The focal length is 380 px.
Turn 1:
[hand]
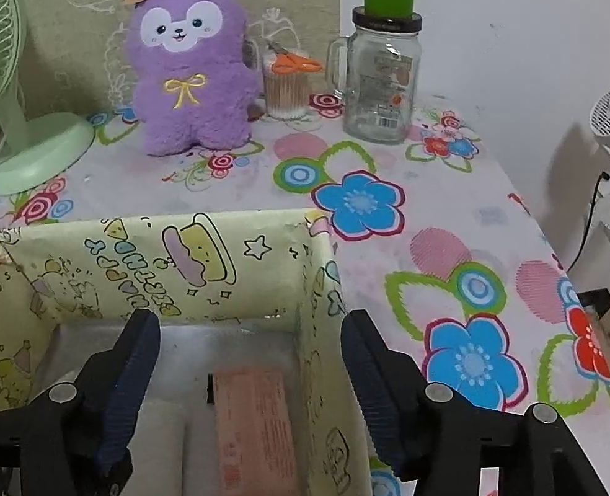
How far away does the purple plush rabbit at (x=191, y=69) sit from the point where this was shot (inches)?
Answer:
13.3 inches
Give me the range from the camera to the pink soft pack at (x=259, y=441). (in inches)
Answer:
7.1 inches
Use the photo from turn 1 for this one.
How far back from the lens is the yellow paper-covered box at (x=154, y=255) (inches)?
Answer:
7.4 inches
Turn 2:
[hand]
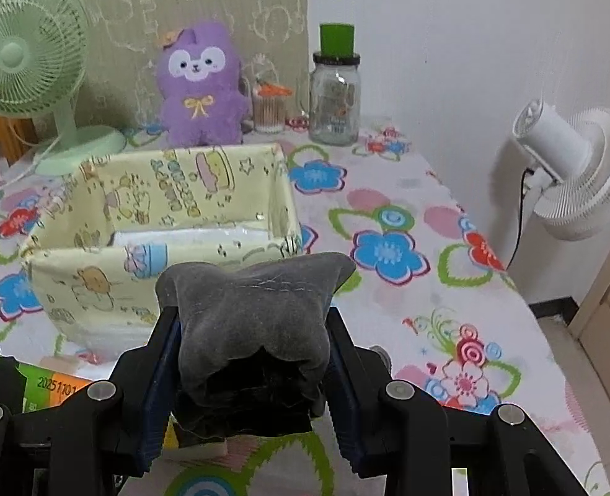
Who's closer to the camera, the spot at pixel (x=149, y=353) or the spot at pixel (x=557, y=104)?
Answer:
the spot at pixel (x=149, y=353)
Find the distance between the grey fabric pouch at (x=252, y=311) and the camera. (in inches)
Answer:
3.6 inches
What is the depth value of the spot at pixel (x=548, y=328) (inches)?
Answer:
47.2 inches
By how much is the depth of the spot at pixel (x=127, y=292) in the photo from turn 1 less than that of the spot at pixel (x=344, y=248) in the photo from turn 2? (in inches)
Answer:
7.2 inches
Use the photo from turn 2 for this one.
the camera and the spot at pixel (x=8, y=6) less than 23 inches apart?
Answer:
yep
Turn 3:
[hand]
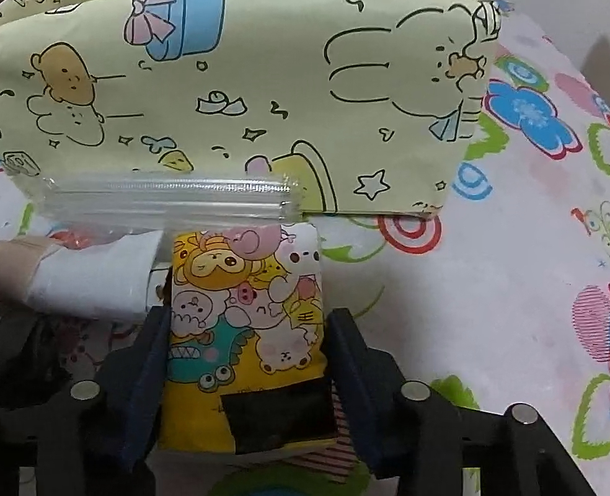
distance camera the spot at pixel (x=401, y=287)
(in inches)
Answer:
5.8 inches
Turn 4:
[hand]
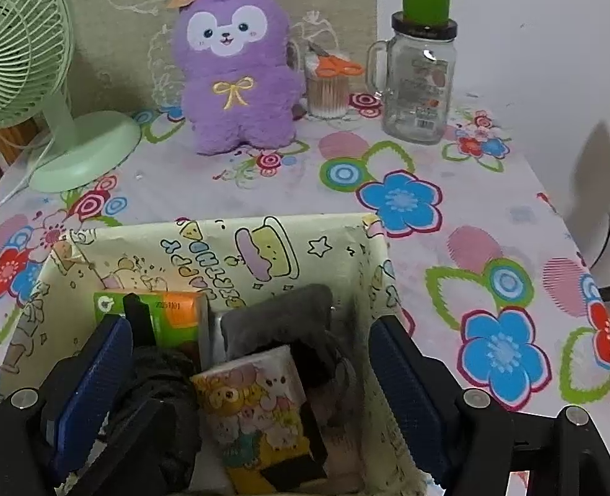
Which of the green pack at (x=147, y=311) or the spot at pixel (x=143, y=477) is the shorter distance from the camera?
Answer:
the spot at pixel (x=143, y=477)
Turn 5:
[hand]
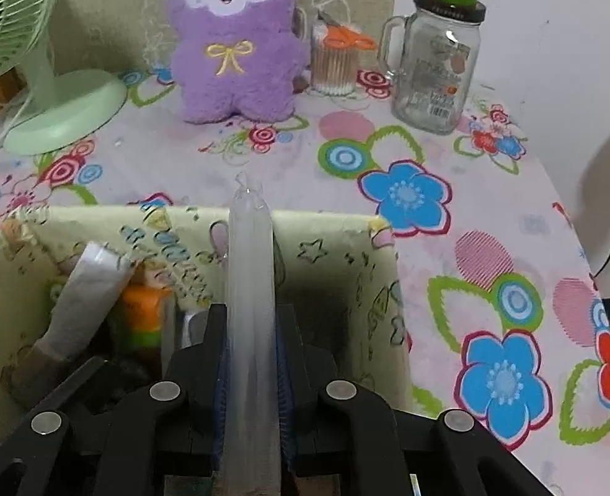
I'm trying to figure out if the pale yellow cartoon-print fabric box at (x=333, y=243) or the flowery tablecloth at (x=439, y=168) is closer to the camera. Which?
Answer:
the pale yellow cartoon-print fabric box
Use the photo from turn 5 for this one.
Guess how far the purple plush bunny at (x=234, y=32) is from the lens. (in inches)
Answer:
12.2 inches
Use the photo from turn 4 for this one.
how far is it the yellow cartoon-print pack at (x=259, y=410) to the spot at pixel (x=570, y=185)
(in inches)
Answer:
30.4 inches
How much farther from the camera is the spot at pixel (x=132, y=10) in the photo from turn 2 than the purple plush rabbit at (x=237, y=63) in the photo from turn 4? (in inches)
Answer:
6.0 inches
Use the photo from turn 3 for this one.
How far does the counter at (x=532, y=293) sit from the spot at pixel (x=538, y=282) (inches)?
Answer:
0.3 inches
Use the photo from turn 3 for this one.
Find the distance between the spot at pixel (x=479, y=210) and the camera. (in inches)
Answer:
6.7 inches
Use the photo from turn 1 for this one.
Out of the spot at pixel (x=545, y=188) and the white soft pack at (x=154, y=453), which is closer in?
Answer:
the white soft pack at (x=154, y=453)
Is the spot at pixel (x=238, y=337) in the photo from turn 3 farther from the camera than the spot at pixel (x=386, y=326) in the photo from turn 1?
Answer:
nope
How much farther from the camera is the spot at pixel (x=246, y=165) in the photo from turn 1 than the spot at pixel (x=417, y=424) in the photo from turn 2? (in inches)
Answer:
11.9 inches
